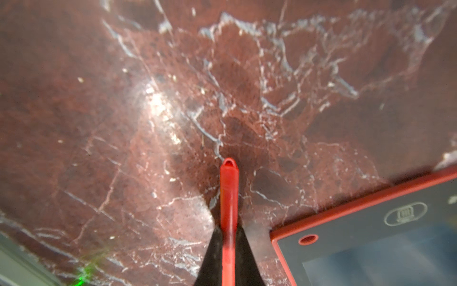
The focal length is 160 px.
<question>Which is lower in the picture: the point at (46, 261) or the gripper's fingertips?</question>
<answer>The point at (46, 261)</answer>
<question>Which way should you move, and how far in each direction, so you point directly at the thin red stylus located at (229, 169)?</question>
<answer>Right 0.1 cm; up 4.3 cm</answer>
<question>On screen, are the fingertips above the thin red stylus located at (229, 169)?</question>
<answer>No</answer>
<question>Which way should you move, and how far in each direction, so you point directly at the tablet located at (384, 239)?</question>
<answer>Right 9.3 cm; down 0.3 cm</answer>
